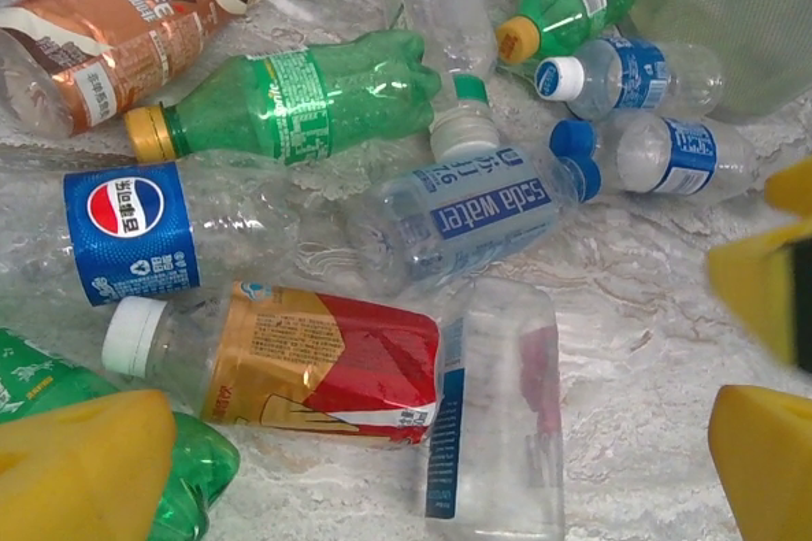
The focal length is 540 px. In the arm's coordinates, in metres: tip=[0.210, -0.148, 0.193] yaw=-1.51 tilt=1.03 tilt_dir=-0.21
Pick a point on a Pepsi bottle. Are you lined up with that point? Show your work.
Pepsi bottle: at (106, 236)
Going straight down, the gripper lands at: (275, 485)
Offset right in the image ≈ -0.082 m
Offset up in the image ≈ 0.078 m
Image right, in the arm's axes = (cos(yaw), sin(yaw)) = (cos(-1.51), sin(-1.51)) = (0.061, -0.998)
Image up, in the arm's axes = (-sin(yaw), cos(yaw)) = (0.998, 0.061)
Move = offset right × image right + offset up × image up = -0.082 × (0.061, -0.998) + 0.078 × (0.998, 0.061) = (0.073, 0.087) m
Target = tip + move = (0.210, -0.148) + (0.073, 0.087) = (0.283, -0.061) m
Distance to move = √(0.073² + 0.087²) = 0.114 m
Lined up (within 0.02 m)? 0.114 ≥ 0.02, so no
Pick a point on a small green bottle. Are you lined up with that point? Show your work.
Small green bottle: at (310, 103)
Going straight down, the gripper lands at: (275, 485)
Offset right in the image ≈ -0.016 m (measured parallel to the ground, though from here the point appears right of the landing spot)
Offset up in the image ≈ 0.165 m
Image right, in the arm's axes = (cos(yaw), sin(yaw)) = (cos(-1.51), sin(-1.51)) = (0.061, -0.998)
Image up, in the arm's axes = (-sin(yaw), cos(yaw)) = (0.998, 0.061)
Move = offset right × image right + offset up × image up = -0.016 × (0.061, -0.998) + 0.165 × (0.998, 0.061) = (0.164, 0.026) m
Target = tip + move = (0.210, -0.148) + (0.164, 0.026) = (0.374, -0.122) m
Distance to move = √(0.164² + 0.026²) = 0.166 m
Lined up (within 0.02 m)? 0.166 ≥ 0.02, so no
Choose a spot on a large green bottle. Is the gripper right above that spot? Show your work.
Large green bottle: at (30, 381)
Going straight down, the gripper lands at: (275, 485)
Offset right in the image ≈ -0.091 m
Offset up in the image ≈ 0.025 m
Image right, in the arm's axes = (cos(yaw), sin(yaw)) = (cos(-1.51), sin(-1.51)) = (0.061, -0.998)
Image up, in the arm's axes = (-sin(yaw), cos(yaw)) = (0.998, 0.061)
Move = offset right × image right + offset up × image up = -0.091 × (0.061, -0.998) + 0.025 × (0.998, 0.061) = (0.019, 0.092) m
Target = tip + move = (0.210, -0.148) + (0.019, 0.092) = (0.229, -0.056) m
Distance to move = √(0.019² + 0.092²) = 0.094 m
Lined up (within 0.02 m)? 0.094 ≥ 0.02, so no
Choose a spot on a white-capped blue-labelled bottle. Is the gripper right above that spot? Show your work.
White-capped blue-labelled bottle: at (673, 80)
Going straight down, the gripper lands at: (275, 485)
Offset right in the image ≈ 0.243 m
Offset up in the image ≈ 0.275 m
Image right, in the arm's axes = (cos(yaw), sin(yaw)) = (cos(-1.51), sin(-1.51)) = (0.061, -0.998)
Image up, in the arm's axes = (-sin(yaw), cos(yaw)) = (0.998, 0.061)
Move = offset right × image right + offset up × image up = 0.243 × (0.061, -0.998) + 0.275 × (0.998, 0.061) = (0.289, -0.226) m
Target = tip + move = (0.210, -0.148) + (0.289, -0.226) = (0.499, -0.374) m
Distance to move = √(0.289² + (-0.226)²) = 0.367 m
Lined up (within 0.02 m)? 0.367 ≥ 0.02, so no
